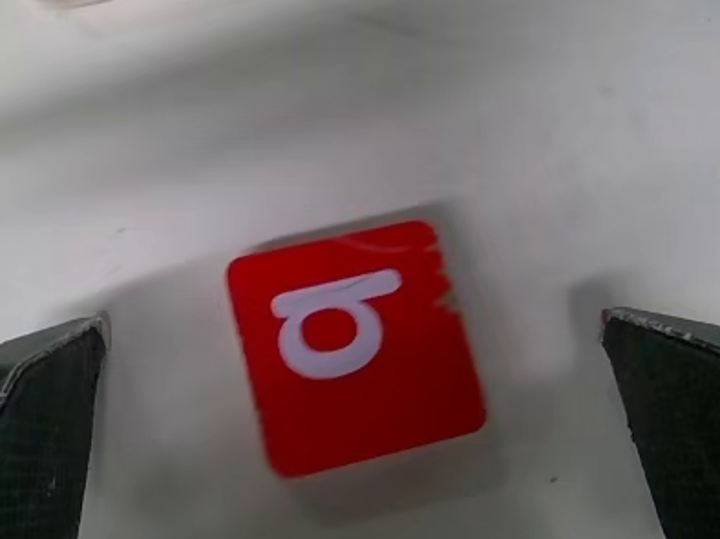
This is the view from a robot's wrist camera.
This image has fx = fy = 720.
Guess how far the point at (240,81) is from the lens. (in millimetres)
112

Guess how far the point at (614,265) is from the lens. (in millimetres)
118

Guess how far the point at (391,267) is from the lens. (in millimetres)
102

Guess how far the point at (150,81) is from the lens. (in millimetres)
110

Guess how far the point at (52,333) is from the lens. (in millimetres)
89

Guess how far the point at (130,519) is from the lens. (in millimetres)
95

